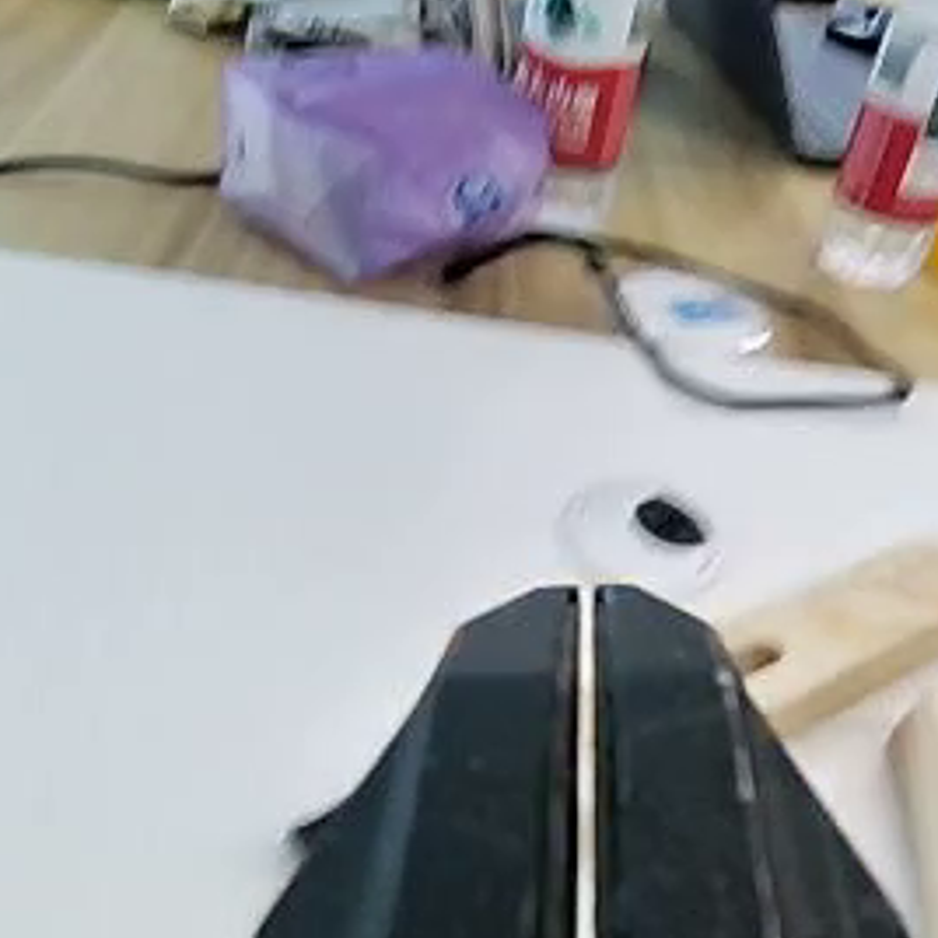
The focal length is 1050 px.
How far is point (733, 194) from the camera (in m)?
0.623
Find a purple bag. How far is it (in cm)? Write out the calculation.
Location: (369, 155)
Edge pixels: (225, 164), (547, 164)
Size in pixels = 547 − 225 = 322 px
True size ≈ 15.3 cm
Distance from the camera = focal length × true size / size in pixels = 1050 × 15.3 / 322 = 49.9 cm
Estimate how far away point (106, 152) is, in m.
0.518
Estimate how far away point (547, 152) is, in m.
0.526
